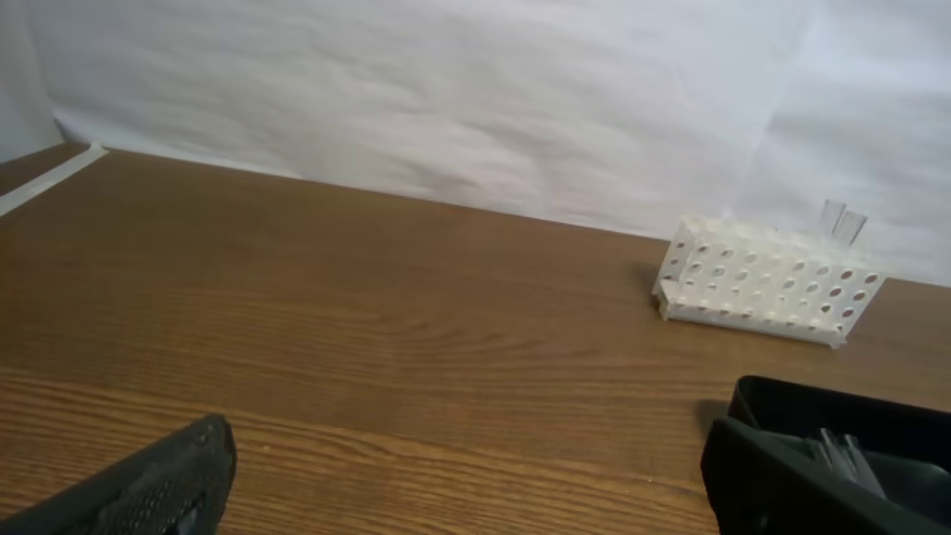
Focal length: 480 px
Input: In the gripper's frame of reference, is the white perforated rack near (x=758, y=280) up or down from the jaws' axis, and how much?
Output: Down: 13.6 cm
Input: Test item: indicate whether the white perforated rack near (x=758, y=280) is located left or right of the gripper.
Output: Right
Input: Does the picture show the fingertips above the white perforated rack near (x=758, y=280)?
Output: No
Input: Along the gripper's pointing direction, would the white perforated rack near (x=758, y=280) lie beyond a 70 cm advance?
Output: No
